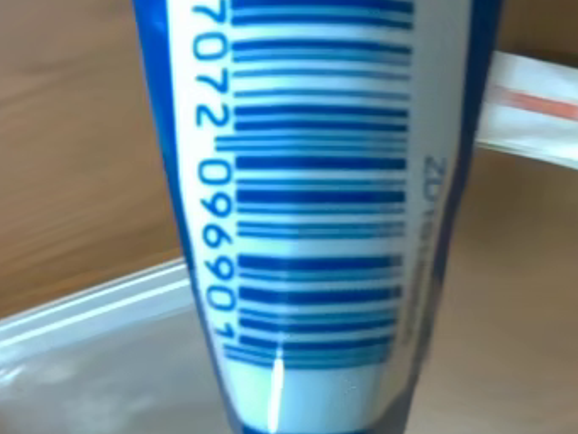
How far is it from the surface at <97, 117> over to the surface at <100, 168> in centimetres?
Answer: about 4.2 cm
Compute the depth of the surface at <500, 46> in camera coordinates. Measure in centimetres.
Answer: about 33.7 cm
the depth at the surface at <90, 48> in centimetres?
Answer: about 46.6 cm
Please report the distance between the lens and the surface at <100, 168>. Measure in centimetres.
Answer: about 44.4 cm
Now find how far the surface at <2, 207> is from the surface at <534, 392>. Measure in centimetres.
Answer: about 43.5 cm
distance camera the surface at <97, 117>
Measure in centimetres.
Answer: about 45.2 cm
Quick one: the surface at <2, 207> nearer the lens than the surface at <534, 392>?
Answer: nope
